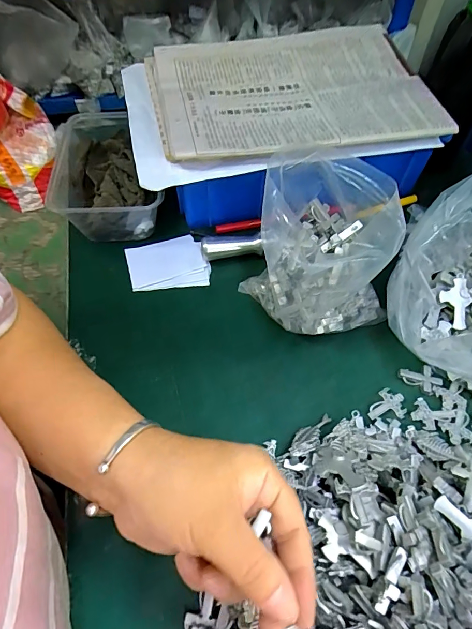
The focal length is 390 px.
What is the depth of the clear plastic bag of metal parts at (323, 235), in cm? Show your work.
Endpoints: (319, 155), (319, 334)
True size ≈ 14.9 cm
Apparent size = 334 - 155 = 179 px
Distance from the camera = focal length · true size / apparent size = 390 · 14.9 / 179 = 32.5 cm
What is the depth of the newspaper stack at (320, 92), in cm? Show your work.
Endpoints: (155, 112), (424, 82)
True size ≈ 27.8 cm
Apparent size = √((424 - 155)² + (112 - 82)²) = 271 px
Distance from the camera = focal length · true size / apparent size = 390 · 27.8 / 271 = 40.0 cm
